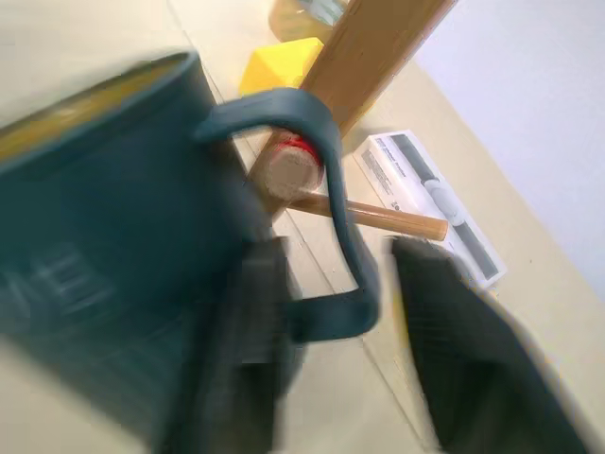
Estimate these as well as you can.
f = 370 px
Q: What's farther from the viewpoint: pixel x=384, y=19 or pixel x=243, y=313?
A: pixel x=384, y=19
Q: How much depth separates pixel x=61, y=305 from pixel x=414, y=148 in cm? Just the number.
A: 35.8
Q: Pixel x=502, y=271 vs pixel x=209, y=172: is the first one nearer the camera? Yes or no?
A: no
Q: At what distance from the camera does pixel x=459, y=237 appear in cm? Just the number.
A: 36.2
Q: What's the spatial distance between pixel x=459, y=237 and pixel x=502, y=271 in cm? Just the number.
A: 6.3
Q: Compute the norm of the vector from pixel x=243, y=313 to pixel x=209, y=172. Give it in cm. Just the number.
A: 2.9
